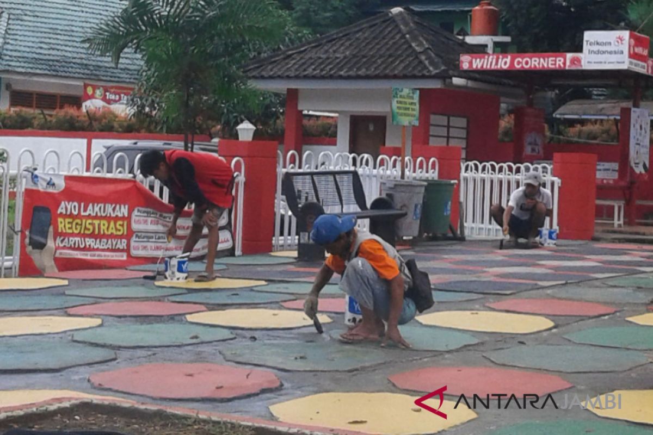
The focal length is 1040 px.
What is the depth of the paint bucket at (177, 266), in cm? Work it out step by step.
Edge pixels: (179, 254), (179, 280)
Actual size ≈ 27.1 cm
Size in the image = 280 - 254 = 26 px
Distance = focal length × actual size / size in the image = 1040 × 27.1 / 26 = 1084.0 cm
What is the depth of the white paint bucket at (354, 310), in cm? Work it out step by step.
Edge pixels: (350, 296), (350, 327)
Actual size ≈ 23.7 cm
Size in the image = 327 - 296 = 31 px
Distance = focal length × actual size / size in the image = 1040 × 23.7 / 31 = 795.1 cm
